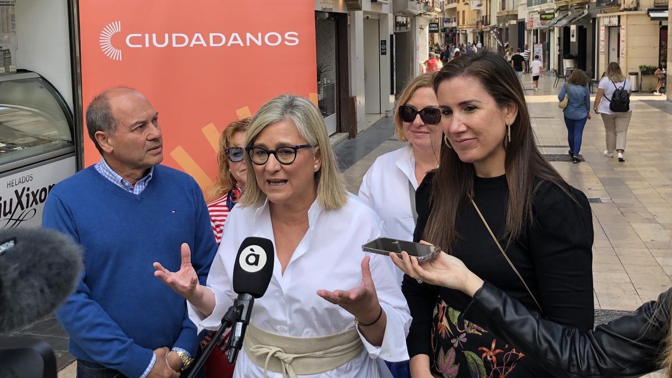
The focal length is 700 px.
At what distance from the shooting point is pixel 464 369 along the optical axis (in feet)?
7.71

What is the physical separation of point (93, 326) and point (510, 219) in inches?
66.3

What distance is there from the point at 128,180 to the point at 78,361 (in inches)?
31.8

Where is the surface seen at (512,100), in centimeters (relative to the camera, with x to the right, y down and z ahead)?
(59, -30, 236)

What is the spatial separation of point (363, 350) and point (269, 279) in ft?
1.98

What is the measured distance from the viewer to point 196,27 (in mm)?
3988

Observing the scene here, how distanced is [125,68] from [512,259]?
266 centimetres

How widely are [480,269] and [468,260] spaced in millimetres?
52

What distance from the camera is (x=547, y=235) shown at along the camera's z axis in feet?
7.25

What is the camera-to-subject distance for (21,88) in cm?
554

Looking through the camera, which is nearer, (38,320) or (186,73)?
(38,320)

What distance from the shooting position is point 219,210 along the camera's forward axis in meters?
3.86

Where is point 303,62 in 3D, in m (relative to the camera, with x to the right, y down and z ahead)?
(-0.19, -0.74, 4.07)

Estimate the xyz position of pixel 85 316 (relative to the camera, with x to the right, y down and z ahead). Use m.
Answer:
(-1.00, 0.51, 2.79)

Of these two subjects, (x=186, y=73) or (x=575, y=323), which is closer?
(x=575, y=323)

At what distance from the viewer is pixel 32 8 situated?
18.2ft

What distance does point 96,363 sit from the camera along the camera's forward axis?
9.64 ft

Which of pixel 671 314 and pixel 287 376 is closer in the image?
pixel 671 314

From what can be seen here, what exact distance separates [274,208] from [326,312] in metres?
0.48

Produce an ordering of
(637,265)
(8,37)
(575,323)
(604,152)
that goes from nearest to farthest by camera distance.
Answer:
(575,323) → (8,37) → (637,265) → (604,152)

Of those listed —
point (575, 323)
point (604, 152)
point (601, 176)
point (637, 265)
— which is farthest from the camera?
point (604, 152)

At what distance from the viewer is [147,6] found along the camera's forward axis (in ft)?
12.9

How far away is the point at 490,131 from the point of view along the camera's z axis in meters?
2.32
